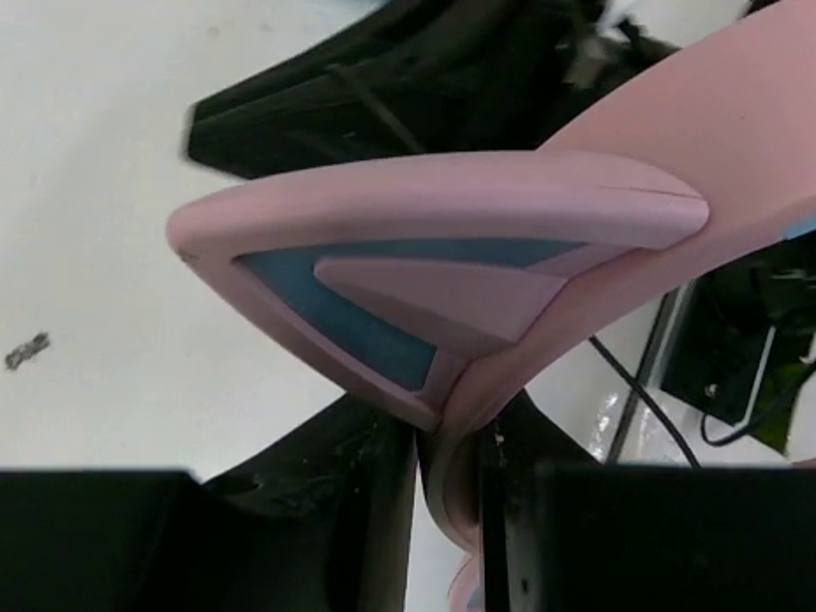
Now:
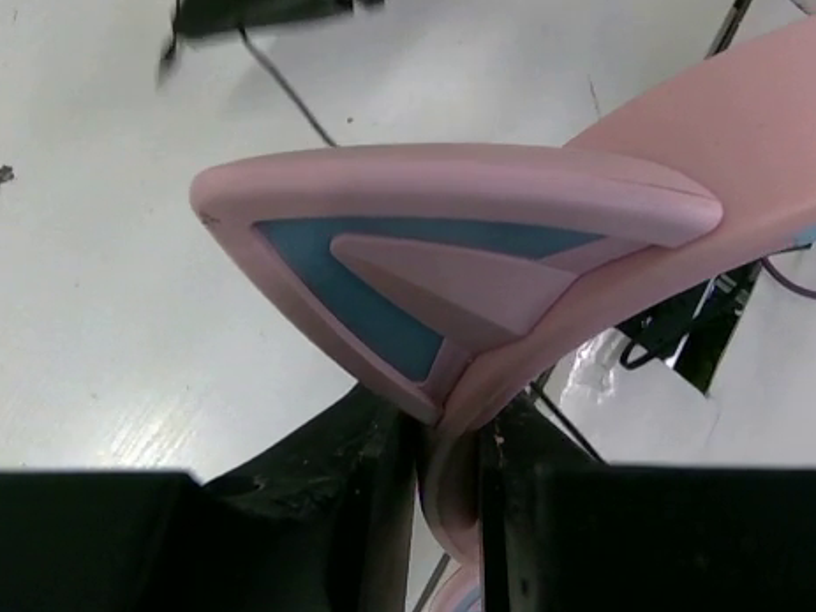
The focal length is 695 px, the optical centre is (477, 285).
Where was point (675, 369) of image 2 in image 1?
[751, 433]
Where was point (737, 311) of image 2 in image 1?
[803, 360]
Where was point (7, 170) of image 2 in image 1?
[43, 337]
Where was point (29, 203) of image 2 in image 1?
[67, 368]
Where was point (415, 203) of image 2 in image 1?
moved
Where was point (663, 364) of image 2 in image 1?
[734, 430]
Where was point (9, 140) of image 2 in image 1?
[41, 306]
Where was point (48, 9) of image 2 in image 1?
[64, 168]
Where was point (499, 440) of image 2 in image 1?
on the gripper
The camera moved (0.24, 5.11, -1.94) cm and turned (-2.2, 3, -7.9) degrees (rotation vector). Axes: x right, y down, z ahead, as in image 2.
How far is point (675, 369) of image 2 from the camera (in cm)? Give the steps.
In image 1: (751, 433)
Lens distortion: small
With the camera's turn undone = (751, 433) rotated by (2.2, -3, 7.9) degrees = (687, 436)
Parallax in y = 436 − 369 = 67 px
Pixels from centre = 436 − 285 = 151 px
Depth = (focal length × move down − pixels from centre × move ahead) ÷ parallax = (695 × 5.11 − 151 × (-1.94)) ÷ 67 = (3551.45 − (-292.94)) ÷ 67 = 3844.39 ÷ 67 = 57.4 cm
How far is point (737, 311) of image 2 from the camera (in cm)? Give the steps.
In image 1: (803, 360)
Lens distortion: small
With the camera's turn undone = (803, 360) rotated by (2.2, -3, 7.9) degrees = (747, 372)
Parallax in y = 372 − 311 = 61 px
Pixels from centre = 372 − 285 = 87 px
Depth = (focal length × move down − pixels from centre × move ahead) ÷ parallax = (695 × 5.11 − 87 × (-1.94)) ÷ 61 = (3551.45 − (-168.78)) ÷ 61 = 3720.23 ÷ 61 = 61.0 cm
